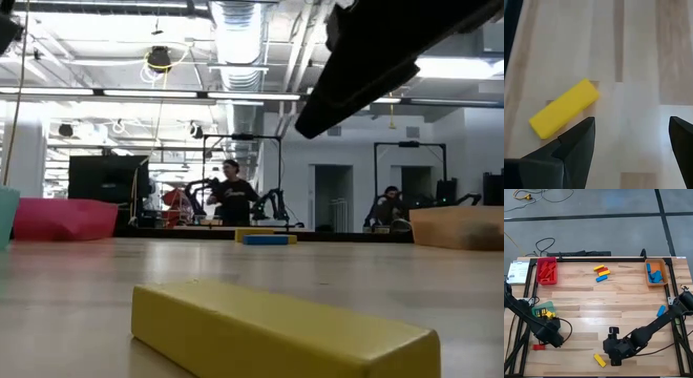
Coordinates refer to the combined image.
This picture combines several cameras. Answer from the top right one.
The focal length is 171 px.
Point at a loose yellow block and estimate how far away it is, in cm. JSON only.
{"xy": [565, 108], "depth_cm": 17.8}
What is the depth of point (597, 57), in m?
0.213
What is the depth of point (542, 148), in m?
0.066
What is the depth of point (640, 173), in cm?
17.5
